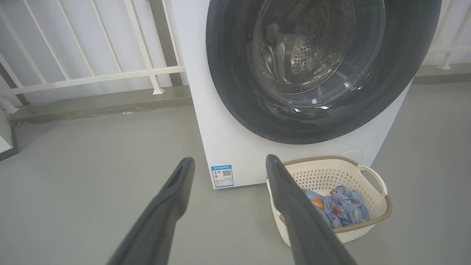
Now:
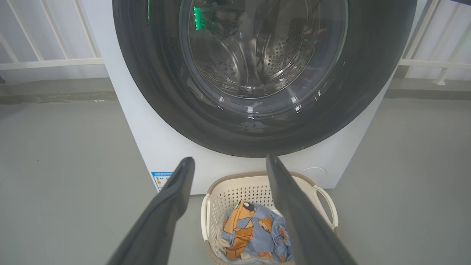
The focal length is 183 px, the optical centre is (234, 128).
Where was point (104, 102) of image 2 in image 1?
[132, 114]
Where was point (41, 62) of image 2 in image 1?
[69, 81]
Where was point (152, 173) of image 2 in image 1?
[211, 168]
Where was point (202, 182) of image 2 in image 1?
[253, 173]
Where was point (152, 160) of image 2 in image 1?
[213, 156]
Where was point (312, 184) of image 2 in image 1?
[356, 164]
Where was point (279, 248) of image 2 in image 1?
[335, 222]
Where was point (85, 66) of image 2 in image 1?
[109, 82]
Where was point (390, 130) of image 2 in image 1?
[405, 115]
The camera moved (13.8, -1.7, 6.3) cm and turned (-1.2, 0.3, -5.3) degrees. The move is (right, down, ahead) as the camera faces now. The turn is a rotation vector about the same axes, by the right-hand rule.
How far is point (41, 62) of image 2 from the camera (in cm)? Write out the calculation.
Same point in image 1: (69, 81)
Lens distortion: too large to triangulate
Depth ≈ 100.0 cm
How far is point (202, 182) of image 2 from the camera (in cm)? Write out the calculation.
Same point in image 1: (253, 173)
Lens distortion: small
With the camera's turn undone = (253, 173) rotated by (1.2, -0.3, 5.3) degrees = (248, 170)
Parallax in x = 248 − 202 = 46 px
Pixels from centre = 248 − 234 = 14 px
Depth = (focal length × move right − pixels from centre × move ahead) ÷ parallax = (183 × 13.8 − 14 × 6.3) ÷ 46 = (2525.4 − 88.2) ÷ 46 = 2437.2 ÷ 46 = 53.0 cm
